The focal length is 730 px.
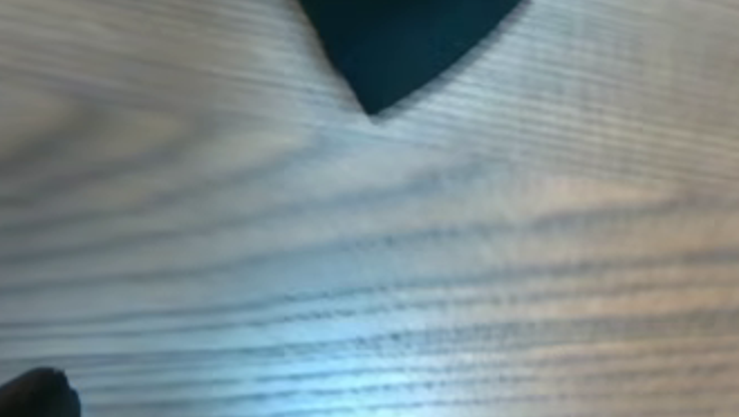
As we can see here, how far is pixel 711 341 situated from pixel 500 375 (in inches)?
3.02

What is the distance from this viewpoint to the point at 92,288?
0.705 feet

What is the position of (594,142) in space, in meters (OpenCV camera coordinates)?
(0.070, -0.021, 0.222)

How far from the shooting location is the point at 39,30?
19.4 centimetres

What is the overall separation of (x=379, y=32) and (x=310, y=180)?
0.048 meters

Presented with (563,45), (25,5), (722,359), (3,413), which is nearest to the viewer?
(3,413)

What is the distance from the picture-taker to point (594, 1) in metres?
0.210

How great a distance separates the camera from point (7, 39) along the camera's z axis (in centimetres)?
19.3

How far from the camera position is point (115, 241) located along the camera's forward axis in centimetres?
21.2

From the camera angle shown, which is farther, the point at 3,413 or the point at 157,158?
the point at 157,158

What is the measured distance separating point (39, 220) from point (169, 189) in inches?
1.39

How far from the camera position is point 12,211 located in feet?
0.676

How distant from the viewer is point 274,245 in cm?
21.8

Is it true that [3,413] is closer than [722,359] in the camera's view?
Yes

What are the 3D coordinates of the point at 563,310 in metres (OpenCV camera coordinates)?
(0.064, 0.033, 0.237)

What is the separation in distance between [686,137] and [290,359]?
0.470ft

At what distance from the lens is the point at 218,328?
0.223 metres

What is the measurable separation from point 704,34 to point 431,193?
9.9 cm

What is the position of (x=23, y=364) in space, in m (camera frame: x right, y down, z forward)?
(-0.098, 0.044, 0.219)

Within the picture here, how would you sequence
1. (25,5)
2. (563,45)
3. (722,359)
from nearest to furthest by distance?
1. (25,5)
2. (563,45)
3. (722,359)

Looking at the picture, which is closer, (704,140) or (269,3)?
(269,3)

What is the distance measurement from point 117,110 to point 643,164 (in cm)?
15.8

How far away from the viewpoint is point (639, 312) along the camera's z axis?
0.791ft
